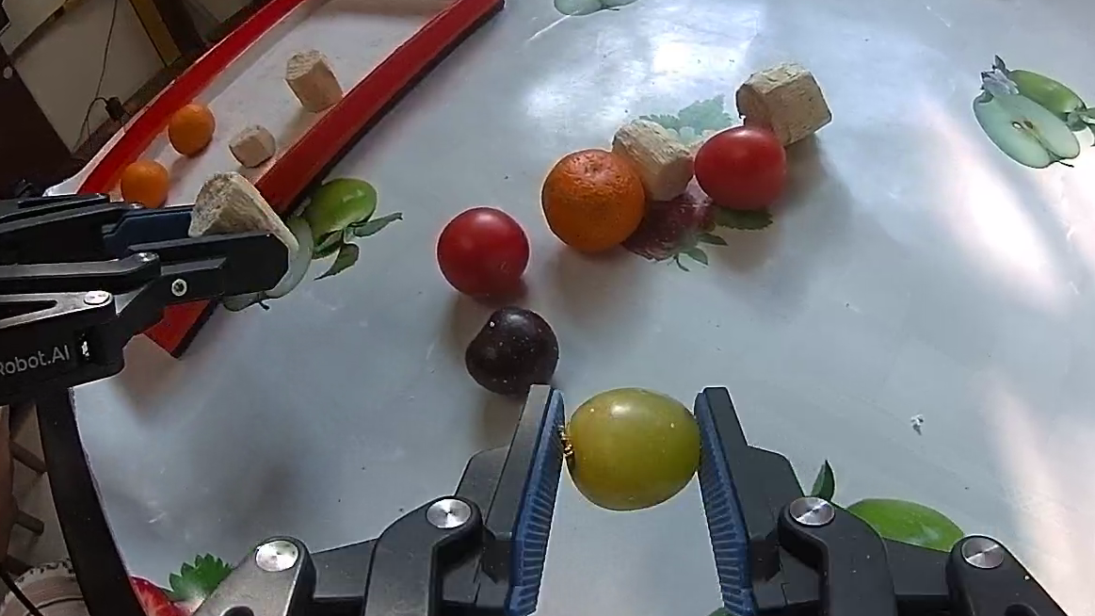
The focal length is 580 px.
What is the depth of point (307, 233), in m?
0.247
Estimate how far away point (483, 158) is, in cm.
25.9
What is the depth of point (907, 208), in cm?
21.0
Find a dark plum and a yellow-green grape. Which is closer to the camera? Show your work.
Dark plum: pixel (510, 351), depth ≈ 16.8 cm
Yellow-green grape: pixel (633, 447), depth ≈ 10.5 cm
Compare the depths: 10.5 < 16.8
Closer to the camera: yellow-green grape
